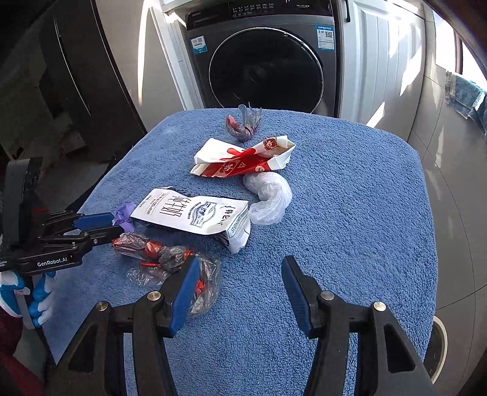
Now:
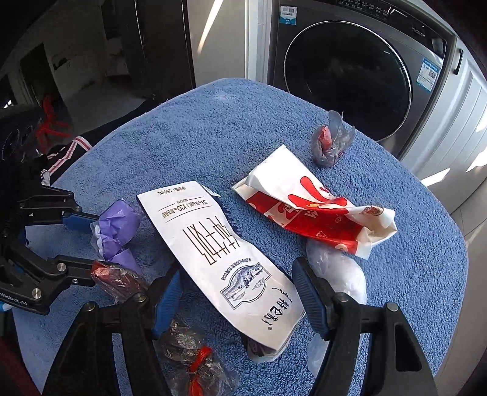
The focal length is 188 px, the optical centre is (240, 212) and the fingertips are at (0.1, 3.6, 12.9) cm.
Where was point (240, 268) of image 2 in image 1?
[195, 209]
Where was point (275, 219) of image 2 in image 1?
[218, 175]
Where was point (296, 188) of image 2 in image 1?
[224, 155]
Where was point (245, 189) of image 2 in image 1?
[197, 170]
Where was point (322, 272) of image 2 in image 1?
[254, 187]
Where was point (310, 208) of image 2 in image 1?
[235, 159]
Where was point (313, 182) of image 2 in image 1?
[236, 149]
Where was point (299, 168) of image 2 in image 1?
[225, 146]
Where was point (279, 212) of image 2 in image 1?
[220, 172]
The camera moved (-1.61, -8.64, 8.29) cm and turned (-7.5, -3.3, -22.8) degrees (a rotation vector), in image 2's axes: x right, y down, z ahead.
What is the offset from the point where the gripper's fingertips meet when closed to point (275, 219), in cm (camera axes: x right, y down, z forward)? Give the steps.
In image 1: (218, 175)
Lens distortion: small
Without the rotation = (218, 175) rotated by (7.5, 3.3, 22.8) degrees = (250, 146)
Shift in y = 146 - 219 = -73 px
Pixels from centre = 146 - 212 = -66 px
Depth = (focal length * move down - pixels from centre * move ahead) / shift = (188 * (-8.64) - (-66) * 8.29) / (-73) = (-1624.32 - (-547.14)) / (-73) = -1077.18 / (-73) = 14.8 cm
Right of the camera = (x - centre x) * depth / focal length = (275 - 240) * 14.8 / 188 = 2.8 cm
Down from the camera = (y - centre y) * depth / focal length = (219 - 212) * 14.8 / 188 = 0.6 cm
Offset = (right, down, depth) - fingertips = (2.8, 0.6, 14.8) - (0.1, 3.6, 12.9) = (2.7, -3.0, 1.9) cm
Between the fingers? no
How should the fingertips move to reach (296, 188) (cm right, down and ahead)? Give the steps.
In image 1: (224, 155)
Lens distortion: small
Without the rotation = (224, 155) rotated by (7.5, 3.3, 22.8) degrees = (264, 128)
Shift in y = 128 - 188 = -60 px
Pixels from centre = 128 - 212 = -84 px
Depth = (focal length * move down - pixels from centre * move ahead) / shift = (188 * (-8.64) - (-84) * 8.29) / (-60) = (-1624.32 - (-696.36)) / (-60) = -927.96 / (-60) = 15.5 cm
Right of the camera ≈ 4.8 cm
Down from the camera ≈ -2.0 cm
Offset = (right, down, depth) - fingertips = (4.8, -2.0, 15.5) - (0.1, 3.6, 12.9) = (4.7, -5.6, 2.6) cm
Between the fingers? no
